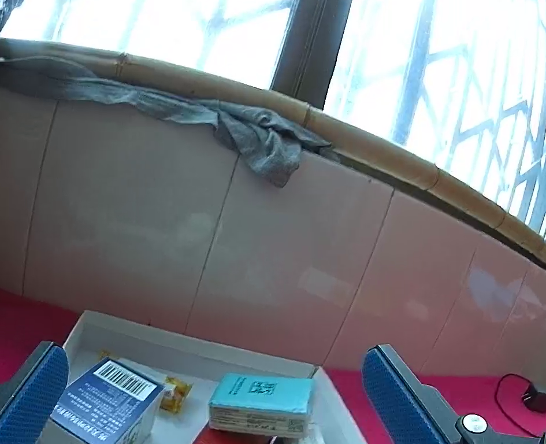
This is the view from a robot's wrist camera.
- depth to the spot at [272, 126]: 14.5 in
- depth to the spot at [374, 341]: 18.6 in
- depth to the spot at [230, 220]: 14.8 in
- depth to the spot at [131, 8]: 19.0 in
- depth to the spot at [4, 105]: 10.9 in
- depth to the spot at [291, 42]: 19.6 in
